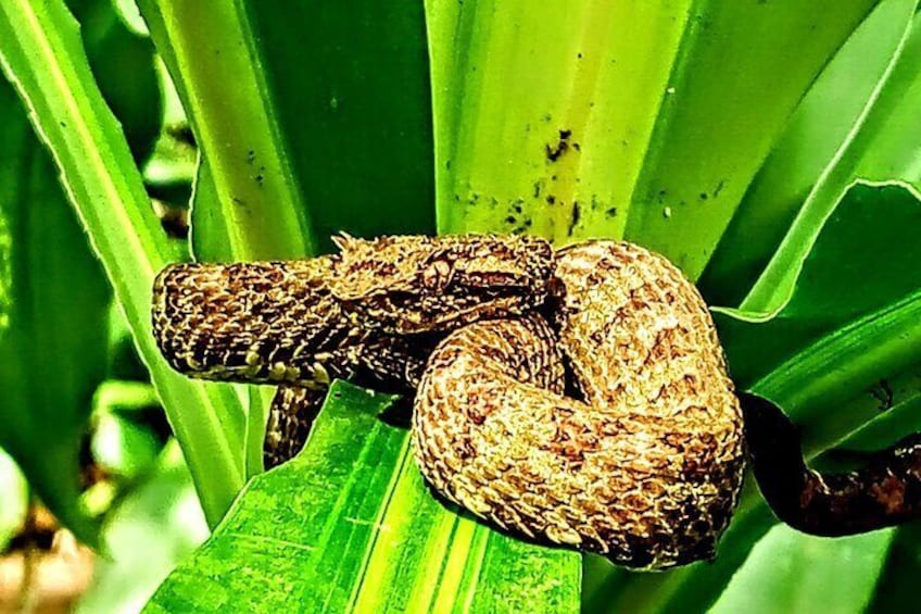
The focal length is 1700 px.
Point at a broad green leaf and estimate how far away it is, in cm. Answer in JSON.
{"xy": [360, 536], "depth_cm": 28.4}
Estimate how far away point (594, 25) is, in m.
0.310
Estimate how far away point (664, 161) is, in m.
0.324
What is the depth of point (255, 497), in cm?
28.2
